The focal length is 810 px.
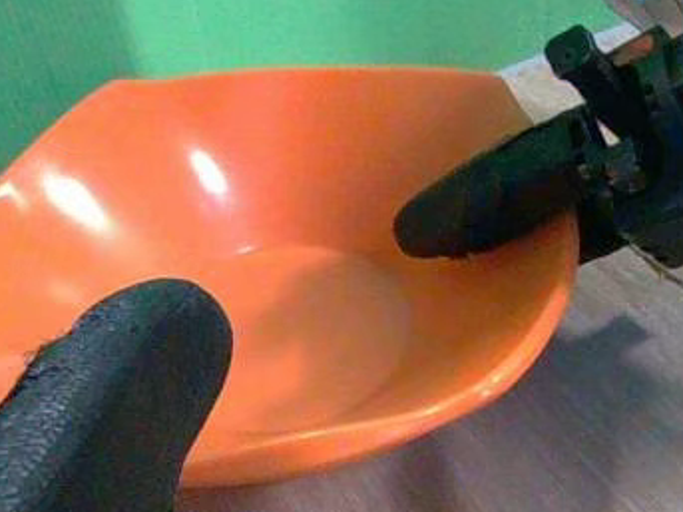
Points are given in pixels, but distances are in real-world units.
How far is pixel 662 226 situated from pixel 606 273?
8.7cm

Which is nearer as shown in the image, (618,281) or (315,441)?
(315,441)

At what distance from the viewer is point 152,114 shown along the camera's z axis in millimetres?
313

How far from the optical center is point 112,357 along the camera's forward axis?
77 millimetres

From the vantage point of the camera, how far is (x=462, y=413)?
0.17 metres

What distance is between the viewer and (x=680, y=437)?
0.757 feet

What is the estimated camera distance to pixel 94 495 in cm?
6.9

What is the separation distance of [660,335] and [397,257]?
0.09 m

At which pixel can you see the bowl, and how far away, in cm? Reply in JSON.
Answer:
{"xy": [251, 252], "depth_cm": 31.5}

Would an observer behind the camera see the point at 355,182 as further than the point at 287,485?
Yes

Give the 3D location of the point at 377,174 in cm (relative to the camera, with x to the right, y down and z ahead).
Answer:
(1.4, -3.0, 30.3)

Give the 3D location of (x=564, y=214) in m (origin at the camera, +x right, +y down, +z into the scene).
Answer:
(0.062, -0.012, 0.225)

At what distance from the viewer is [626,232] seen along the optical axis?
0.21m

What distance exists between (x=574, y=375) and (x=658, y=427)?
3.0 cm

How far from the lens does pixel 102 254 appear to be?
0.29 meters

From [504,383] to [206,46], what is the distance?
8.42 inches

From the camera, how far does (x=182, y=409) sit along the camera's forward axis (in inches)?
3.50

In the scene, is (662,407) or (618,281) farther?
(618,281)
